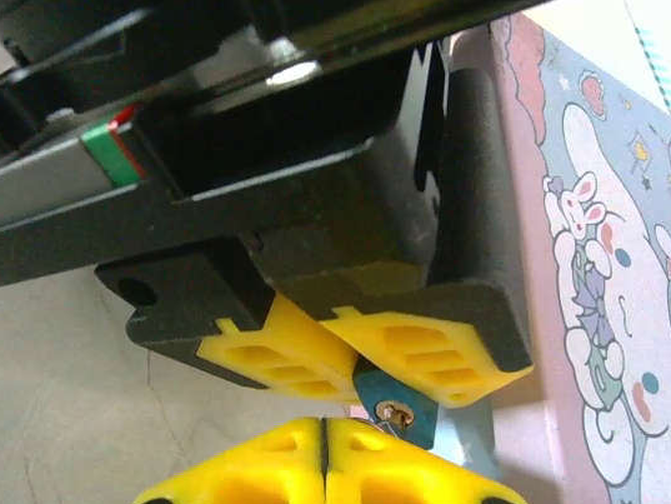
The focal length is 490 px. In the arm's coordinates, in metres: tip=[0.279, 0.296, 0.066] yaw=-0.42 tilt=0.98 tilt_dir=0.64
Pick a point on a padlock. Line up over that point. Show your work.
Padlock: pixel (396, 413)
Spot straight below the gripper: (208, 447)
Offset right in the image ≈ 0.015 m
Offset up in the image ≈ 0.007 m
Image right, in the arm's axes = (cos(yaw), sin(yaw)) = (cos(-0.42), sin(-0.42)) = (0.913, -0.408)
Image up, in the arm's axes = (-sin(yaw), cos(yaw)) = (0.408, 0.913)
Move = offset right × image right + offset up × image up = 0.015 × (0.913, -0.408) + 0.007 × (0.408, 0.913) = (0.017, 0.000) m
Target = tip + move = (0.279, 0.296) + (0.017, 0.000) = (0.296, 0.296) m
Length of the move = √(0.017² + 0.000²) = 0.017 m
Lined up to begin with (within 0.02 m)? 0.017 < 0.02, so yes
